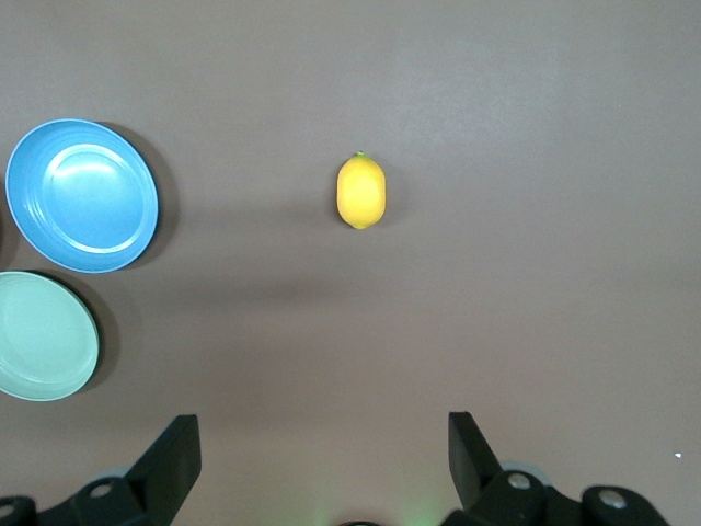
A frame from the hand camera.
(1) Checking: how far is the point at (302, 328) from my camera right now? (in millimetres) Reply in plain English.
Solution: From the lens, the point at (302, 328) is about 601mm away.
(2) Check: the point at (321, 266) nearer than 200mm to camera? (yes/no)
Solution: no
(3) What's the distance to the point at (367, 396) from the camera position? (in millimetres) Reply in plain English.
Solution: From the viewpoint of this photo, the point at (367, 396) is 622mm away.
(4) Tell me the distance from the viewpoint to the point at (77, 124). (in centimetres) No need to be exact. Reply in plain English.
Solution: From the viewpoint of this photo, the point at (77, 124) is 53cm away.
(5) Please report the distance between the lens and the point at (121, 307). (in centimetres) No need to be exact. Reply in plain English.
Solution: The distance from the camera to the point at (121, 307) is 61cm.
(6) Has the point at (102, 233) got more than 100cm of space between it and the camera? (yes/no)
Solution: no
